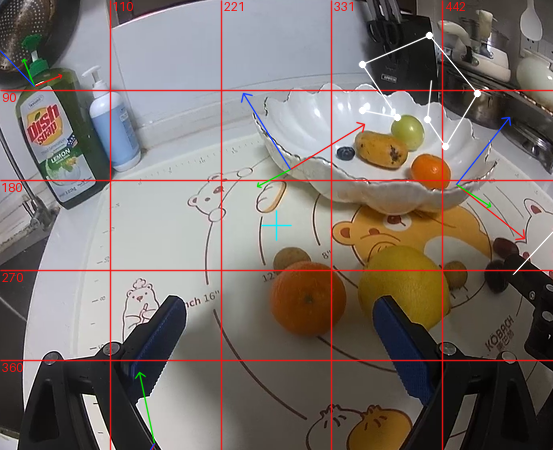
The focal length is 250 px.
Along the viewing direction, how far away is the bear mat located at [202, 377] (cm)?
~13.6 centimetres
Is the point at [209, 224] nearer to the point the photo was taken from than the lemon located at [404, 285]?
no
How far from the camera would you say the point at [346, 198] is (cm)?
~19.6 centimetres
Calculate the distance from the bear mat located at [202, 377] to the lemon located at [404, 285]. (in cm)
~13.9 centimetres
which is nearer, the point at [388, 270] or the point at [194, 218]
the point at [388, 270]
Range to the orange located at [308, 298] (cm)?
~13.2 centimetres
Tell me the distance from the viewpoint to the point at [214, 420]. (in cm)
~11.4 centimetres
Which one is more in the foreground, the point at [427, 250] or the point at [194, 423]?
the point at [194, 423]
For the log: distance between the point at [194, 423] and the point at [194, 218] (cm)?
~19.3 centimetres
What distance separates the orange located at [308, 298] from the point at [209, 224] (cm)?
~14.2 centimetres
